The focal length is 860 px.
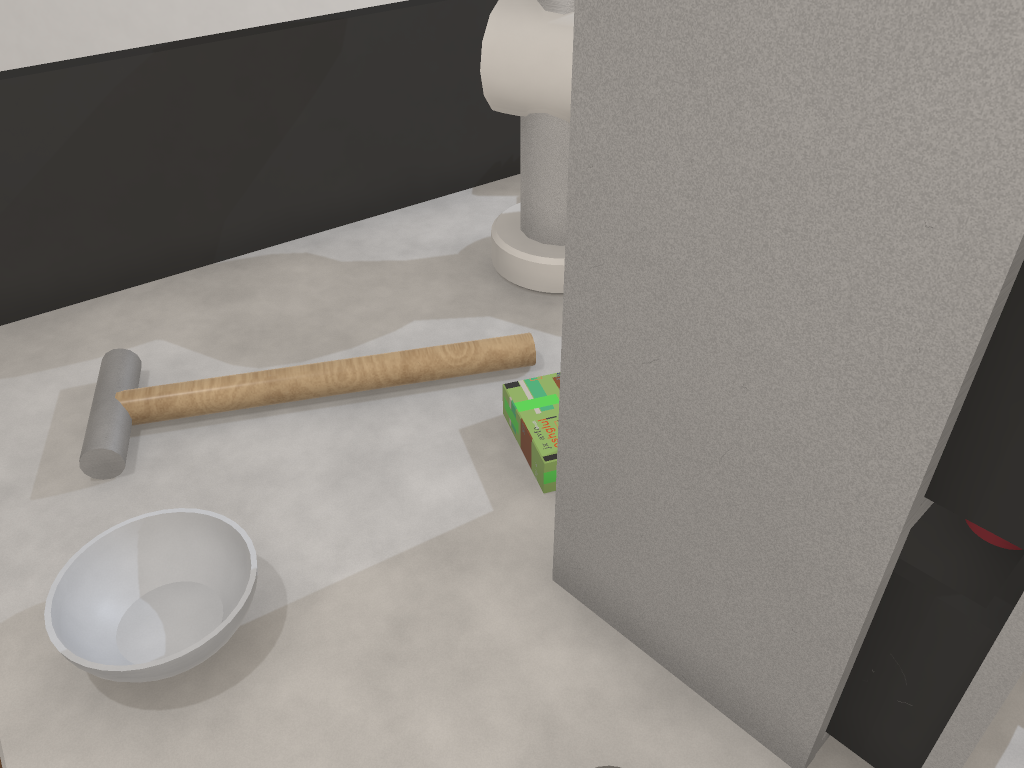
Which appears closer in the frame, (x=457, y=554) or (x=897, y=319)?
(x=897, y=319)

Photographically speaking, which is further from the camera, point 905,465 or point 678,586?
point 678,586

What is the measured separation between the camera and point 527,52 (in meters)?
0.623

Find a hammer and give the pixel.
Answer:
(270, 388)

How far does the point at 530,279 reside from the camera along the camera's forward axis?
71.7 cm

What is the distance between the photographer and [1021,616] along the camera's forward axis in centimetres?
29.5

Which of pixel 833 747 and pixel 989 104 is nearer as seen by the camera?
pixel 989 104

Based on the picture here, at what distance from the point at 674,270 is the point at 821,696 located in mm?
194

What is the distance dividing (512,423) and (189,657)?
253 mm

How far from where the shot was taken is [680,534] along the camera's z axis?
15.10 inches

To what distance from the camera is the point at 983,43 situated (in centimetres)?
21.0

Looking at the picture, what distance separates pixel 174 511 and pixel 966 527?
1.489 feet

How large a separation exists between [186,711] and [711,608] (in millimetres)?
262

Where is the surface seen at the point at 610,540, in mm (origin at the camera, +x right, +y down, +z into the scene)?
(49, 78, 427)

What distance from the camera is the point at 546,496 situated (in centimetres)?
53.9

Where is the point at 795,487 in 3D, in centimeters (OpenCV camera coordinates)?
(10.6, 3.9, 32.1)

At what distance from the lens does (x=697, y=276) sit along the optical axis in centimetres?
31.0

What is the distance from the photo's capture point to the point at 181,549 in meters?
0.486
